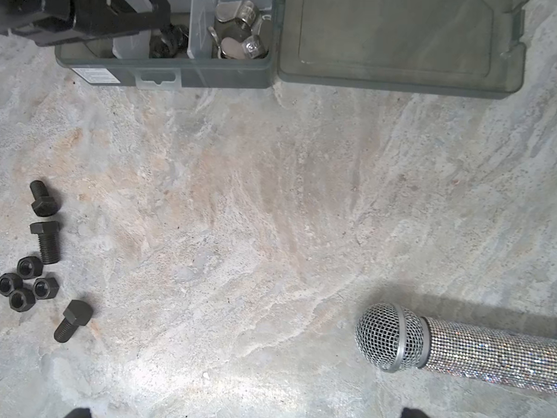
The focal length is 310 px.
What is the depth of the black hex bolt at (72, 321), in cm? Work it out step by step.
Physical span ≈ 4.6 cm
Edge pixels: (59, 342), (85, 302)
Span in the image = √((85 − 59)² + (342 − 302)²) = 48 px
Distance from the camera = focal length × physical span / span in the image = 310 × 4.6 / 48 = 29.7 cm
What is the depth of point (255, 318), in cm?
29.8
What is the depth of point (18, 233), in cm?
34.2
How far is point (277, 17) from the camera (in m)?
0.257
